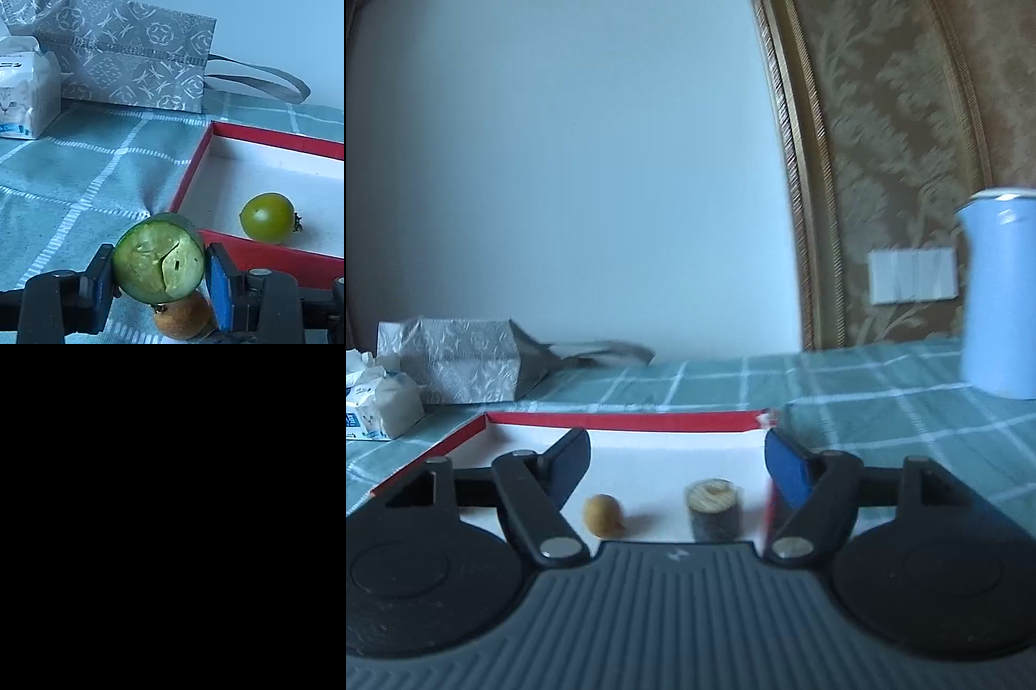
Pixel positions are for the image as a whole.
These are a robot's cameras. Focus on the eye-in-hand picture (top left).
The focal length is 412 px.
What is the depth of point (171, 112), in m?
0.49
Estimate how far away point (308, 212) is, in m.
0.31
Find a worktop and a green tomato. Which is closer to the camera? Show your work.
Worktop: pixel (56, 174), depth: about 32.9 cm
Green tomato: pixel (269, 216), depth: about 24.9 cm
Comparison: 24.9 < 32.9
Closer to the camera: green tomato
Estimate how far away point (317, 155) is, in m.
0.37
